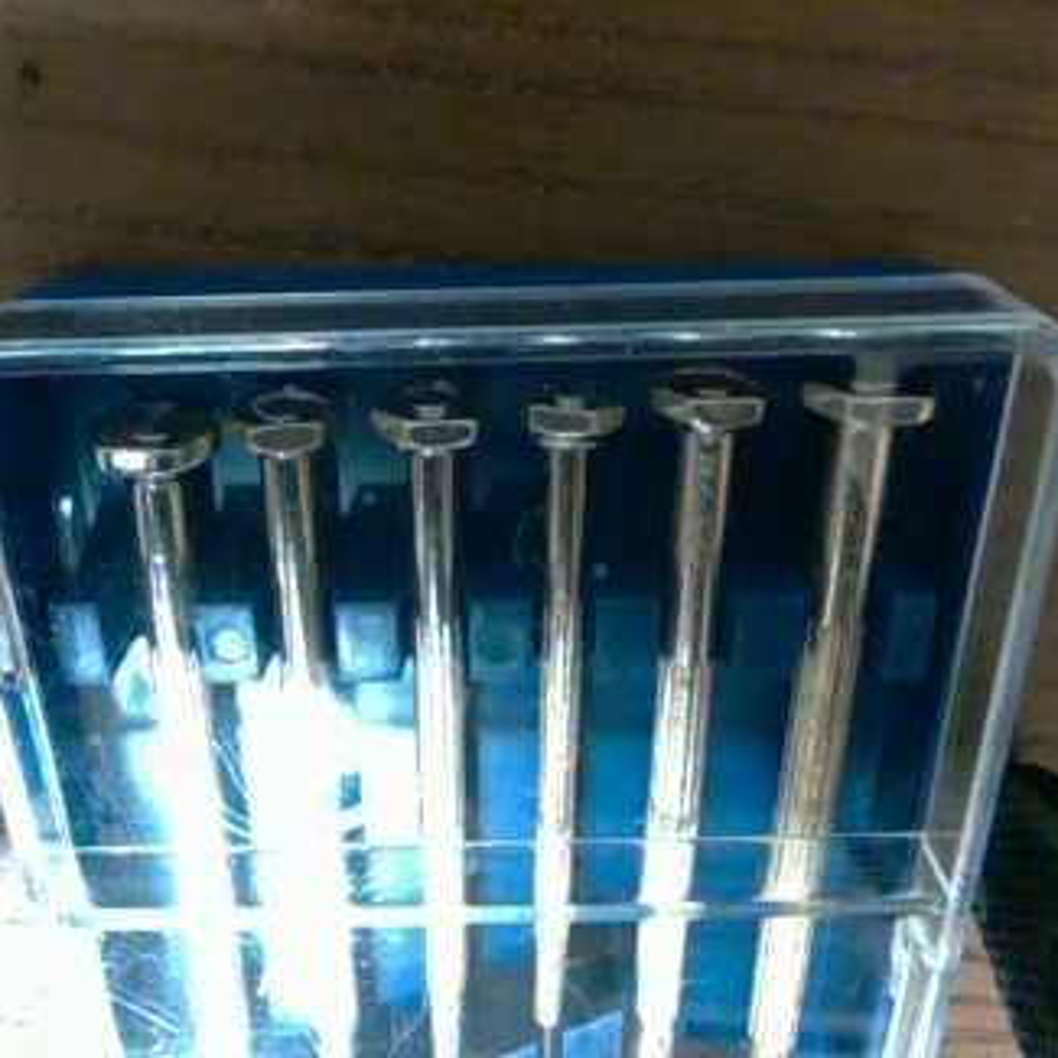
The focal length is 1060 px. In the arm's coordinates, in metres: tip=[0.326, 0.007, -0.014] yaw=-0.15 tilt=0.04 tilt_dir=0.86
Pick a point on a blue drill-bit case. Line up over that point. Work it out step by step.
Blue drill-bit case: at (323, 916)
Spot straight below the gripper: (453, 855)
Error right in the picture ≈ -0.011 m
Error up in the picture ≈ 0.001 m
Picture right, in the arm's axes = (cos(yaw), sin(yaw)) = (cos(-0.15), sin(-0.15)) = (0.989, -0.149)
Picture up, in the arm's axes = (-sin(yaw), cos(yaw)) = (0.149, 0.989)
Move = error right × picture right + error up × picture up = -0.011 × (0.989, -0.149) + 0.001 × (0.149, 0.989) = (-0.011, 0.003) m
Goal = tip + move = (0.326, 0.007) + (-0.011, 0.003) = (0.315, 0.010) m
Length of the move = √((-0.011)² + 0.003²) = 0.011 m
Already lined up (within 0.02 m)? 0.011 < 0.02, so yes
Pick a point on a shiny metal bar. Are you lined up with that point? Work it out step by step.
Shiny metal bar: at (867, 408)
Spot straight below the gripper: (453, 855)
Error right in the picture ≈ 0.027 m
Error up in the picture ≈ 0.045 m
Picture right, in the arm's axes = (cos(yaw), sin(yaw)) = (cos(-0.15), sin(-0.15)) = (0.989, -0.149)
Picture up, in the arm's axes = (-sin(yaw), cos(yaw)) = (0.149, 0.989)
Move = error right × picture right + error up × picture up = 0.027 × (0.989, -0.149) + 0.045 × (0.149, 0.989) = (0.033, 0.040) m
Goal = tip + move = (0.326, 0.007) + (0.033, 0.040) = (0.359, 0.047) m
Length of the move = √(0.033² + 0.040²) = 0.052 m
Lined up (within 0.02 m)? 0.052 ≥ 0.02, so no
